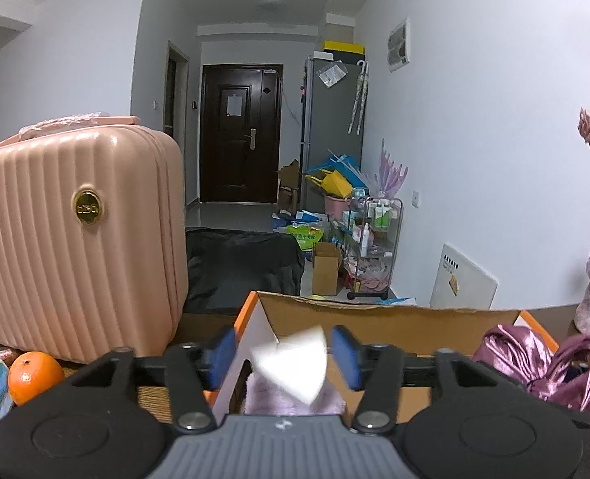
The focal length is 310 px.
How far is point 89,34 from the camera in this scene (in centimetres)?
169.9

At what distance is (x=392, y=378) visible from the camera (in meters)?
0.076

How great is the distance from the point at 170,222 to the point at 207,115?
14.133 ft

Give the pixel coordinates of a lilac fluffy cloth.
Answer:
[270,399]

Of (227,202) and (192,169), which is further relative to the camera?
(227,202)

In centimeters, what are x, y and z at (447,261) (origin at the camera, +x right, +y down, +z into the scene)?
(68.1, 9.0, 124.9)

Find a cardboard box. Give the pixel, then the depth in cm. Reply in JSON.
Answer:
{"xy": [389, 309], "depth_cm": 29.7}

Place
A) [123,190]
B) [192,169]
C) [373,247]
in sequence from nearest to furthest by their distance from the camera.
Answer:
[123,190] → [373,247] → [192,169]

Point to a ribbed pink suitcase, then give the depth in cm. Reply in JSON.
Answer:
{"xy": [70, 245], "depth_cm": 19.6}

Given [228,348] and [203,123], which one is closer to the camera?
[228,348]

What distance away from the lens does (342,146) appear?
266.7 cm

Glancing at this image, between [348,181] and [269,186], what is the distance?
229.3 cm

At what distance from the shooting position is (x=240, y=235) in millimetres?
1062

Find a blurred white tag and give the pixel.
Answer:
(291, 364)

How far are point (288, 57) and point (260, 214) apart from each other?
2316 millimetres

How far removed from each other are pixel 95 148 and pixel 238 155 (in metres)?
4.300

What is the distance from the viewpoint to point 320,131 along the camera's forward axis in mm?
2607

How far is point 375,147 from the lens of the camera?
2.296 meters

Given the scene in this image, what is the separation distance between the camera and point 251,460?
1.74 inches

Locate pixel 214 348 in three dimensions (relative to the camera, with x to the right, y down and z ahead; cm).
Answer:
(-2.8, 3.8, 10.0)

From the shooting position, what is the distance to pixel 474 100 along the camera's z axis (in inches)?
39.86
